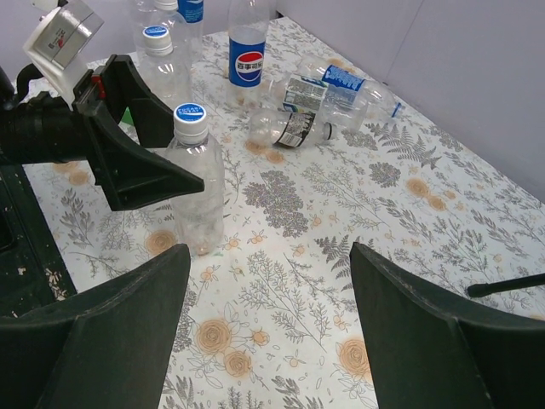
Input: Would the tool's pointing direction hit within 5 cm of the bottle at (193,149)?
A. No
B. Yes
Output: A.
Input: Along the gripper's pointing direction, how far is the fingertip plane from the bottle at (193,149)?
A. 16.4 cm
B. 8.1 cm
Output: A.
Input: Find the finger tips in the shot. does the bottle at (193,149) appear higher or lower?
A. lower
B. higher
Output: B.
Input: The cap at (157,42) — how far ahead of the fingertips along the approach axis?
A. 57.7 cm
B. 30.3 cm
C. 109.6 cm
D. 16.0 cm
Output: B.
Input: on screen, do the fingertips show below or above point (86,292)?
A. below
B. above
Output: B.
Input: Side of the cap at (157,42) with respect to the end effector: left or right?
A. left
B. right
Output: A.
